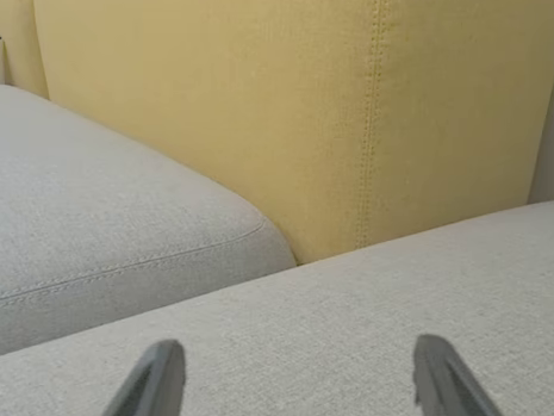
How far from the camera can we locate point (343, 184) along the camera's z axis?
606mm

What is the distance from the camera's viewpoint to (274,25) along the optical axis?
2.102 ft

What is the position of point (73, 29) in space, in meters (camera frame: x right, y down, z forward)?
(-0.392, -0.340, 1.199)

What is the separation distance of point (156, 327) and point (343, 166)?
1.046 ft

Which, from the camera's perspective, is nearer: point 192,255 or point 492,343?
point 492,343

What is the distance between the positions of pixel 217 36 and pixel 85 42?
1.676 ft

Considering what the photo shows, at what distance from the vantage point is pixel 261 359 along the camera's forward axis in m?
0.284

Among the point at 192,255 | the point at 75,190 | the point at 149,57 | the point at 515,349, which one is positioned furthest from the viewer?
the point at 149,57

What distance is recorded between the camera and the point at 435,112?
0.586 metres

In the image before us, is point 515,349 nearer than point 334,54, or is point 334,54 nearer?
point 515,349

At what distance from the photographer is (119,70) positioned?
3.364 feet

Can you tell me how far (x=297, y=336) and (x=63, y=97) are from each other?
1.177 meters

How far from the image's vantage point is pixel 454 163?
621mm

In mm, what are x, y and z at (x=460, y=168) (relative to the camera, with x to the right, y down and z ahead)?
(196, -41, 628)

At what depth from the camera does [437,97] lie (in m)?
0.582

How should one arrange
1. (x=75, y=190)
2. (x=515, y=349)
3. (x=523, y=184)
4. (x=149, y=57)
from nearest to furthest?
(x=515, y=349), (x=75, y=190), (x=523, y=184), (x=149, y=57)

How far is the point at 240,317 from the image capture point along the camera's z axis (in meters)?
0.333

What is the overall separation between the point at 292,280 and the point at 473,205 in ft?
1.146

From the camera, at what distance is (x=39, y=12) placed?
54.31 inches

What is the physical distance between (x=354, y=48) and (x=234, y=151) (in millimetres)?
230

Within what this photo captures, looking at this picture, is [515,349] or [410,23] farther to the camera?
[410,23]

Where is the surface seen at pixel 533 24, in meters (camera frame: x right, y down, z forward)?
(0.268, -0.190, 0.633)

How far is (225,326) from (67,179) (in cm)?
37.6
